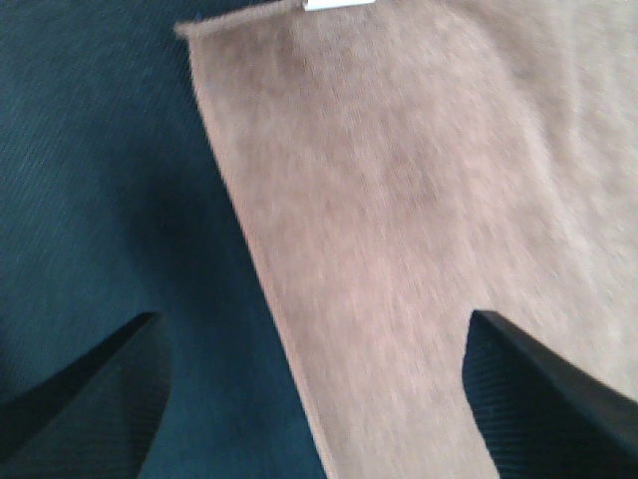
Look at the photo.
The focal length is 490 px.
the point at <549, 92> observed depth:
19.3 cm
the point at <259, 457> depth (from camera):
19.8 cm
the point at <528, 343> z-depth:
10.0 cm
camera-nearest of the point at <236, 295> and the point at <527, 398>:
the point at <527, 398>
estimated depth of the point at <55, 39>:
16.4 cm
